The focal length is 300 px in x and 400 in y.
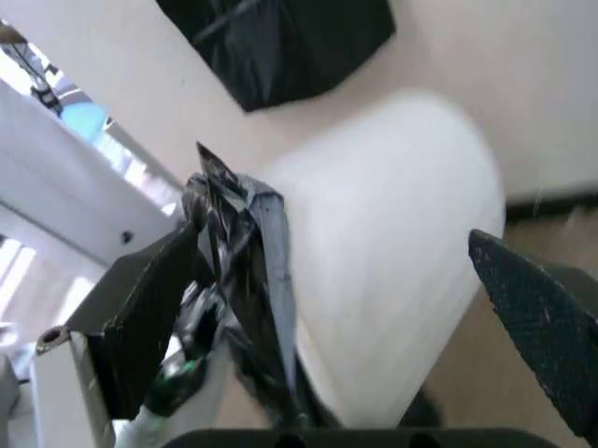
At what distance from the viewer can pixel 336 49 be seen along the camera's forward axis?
36.6 centimetres

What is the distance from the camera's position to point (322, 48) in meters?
0.364

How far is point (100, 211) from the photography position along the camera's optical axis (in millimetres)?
1252

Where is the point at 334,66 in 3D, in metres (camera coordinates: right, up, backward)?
(0.048, 0.148, -0.375)

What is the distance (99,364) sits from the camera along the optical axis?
0.072m

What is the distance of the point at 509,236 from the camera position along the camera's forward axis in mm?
580

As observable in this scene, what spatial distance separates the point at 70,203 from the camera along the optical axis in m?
1.175

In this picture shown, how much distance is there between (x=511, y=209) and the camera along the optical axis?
1.809 ft

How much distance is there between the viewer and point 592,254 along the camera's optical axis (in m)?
0.486

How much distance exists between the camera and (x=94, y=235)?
123.3 cm
